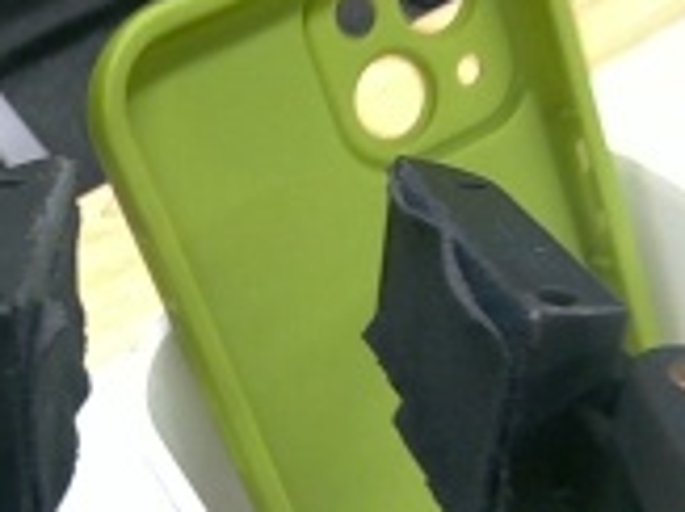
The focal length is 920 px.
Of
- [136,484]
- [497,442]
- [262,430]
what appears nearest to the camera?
[497,442]

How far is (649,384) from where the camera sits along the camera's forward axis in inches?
3.16

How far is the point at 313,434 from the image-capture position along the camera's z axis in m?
0.149

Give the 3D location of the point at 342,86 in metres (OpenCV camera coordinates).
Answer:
(-0.001, -0.026, 0.143)

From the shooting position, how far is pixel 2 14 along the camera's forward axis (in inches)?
71.26

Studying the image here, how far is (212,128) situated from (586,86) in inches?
2.38

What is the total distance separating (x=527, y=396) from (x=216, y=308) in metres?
0.064

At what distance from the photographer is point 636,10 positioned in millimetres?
408

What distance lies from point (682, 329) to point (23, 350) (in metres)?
0.126

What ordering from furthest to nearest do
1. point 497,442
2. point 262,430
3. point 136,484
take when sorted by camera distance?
point 136,484 > point 262,430 > point 497,442

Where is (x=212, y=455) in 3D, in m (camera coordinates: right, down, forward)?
(-0.022, 0.033, 0.148)

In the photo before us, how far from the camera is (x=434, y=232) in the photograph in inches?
3.87

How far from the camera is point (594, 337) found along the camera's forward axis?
84 mm

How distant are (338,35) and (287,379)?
0.054 meters

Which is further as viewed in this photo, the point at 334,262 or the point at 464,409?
the point at 334,262

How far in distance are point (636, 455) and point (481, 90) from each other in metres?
0.088

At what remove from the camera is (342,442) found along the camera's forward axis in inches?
5.98

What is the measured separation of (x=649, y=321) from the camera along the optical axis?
0.170 metres

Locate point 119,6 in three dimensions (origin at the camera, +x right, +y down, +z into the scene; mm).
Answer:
(-443, -497, 1771)

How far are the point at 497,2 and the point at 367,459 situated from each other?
0.254ft

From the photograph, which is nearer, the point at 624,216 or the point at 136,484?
the point at 624,216

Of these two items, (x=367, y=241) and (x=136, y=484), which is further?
(x=136, y=484)

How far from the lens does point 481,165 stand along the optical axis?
15.6 cm
